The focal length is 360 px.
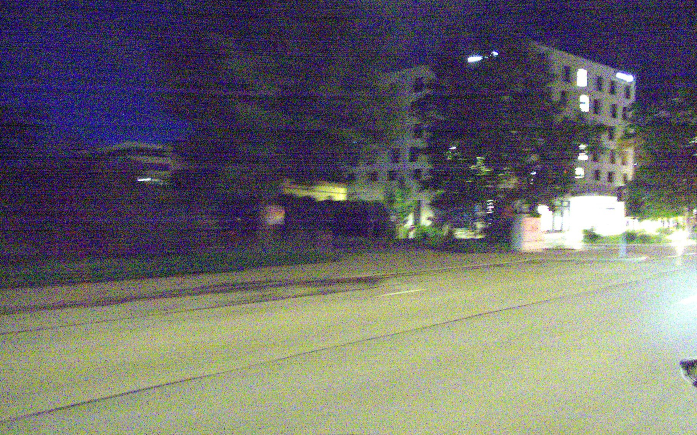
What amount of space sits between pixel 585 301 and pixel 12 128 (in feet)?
81.4

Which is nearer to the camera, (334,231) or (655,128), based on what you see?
(334,231)

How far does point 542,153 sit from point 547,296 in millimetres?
12359

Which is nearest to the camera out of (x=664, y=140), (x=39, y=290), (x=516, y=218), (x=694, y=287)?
(x=39, y=290)

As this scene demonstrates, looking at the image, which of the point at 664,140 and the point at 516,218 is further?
the point at 664,140

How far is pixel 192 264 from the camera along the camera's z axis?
861cm

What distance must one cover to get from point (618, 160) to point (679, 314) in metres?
52.6

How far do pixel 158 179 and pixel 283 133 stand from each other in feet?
11.7

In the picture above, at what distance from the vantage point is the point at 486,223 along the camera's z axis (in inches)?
647

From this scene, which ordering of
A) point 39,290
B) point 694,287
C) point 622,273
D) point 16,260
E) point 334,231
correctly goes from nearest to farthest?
point 39,290, point 16,260, point 694,287, point 622,273, point 334,231

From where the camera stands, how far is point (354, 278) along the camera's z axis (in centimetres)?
857

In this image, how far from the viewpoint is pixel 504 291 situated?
23.8 feet

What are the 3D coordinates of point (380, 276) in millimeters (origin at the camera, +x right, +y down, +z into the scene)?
(733, 1337, 8845)

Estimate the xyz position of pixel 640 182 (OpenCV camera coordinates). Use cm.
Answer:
(2453, -304, 3028)

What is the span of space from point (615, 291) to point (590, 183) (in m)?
45.2

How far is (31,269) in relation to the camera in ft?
22.9

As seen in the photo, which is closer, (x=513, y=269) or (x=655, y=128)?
(x=513, y=269)

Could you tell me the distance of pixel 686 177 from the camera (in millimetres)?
31385

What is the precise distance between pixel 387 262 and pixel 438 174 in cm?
792

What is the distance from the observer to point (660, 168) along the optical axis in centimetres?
2849

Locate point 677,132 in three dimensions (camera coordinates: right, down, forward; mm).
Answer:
(28766, -7481, 31531)

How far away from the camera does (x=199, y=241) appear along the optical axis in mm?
9697

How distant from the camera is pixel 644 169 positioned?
1156 inches
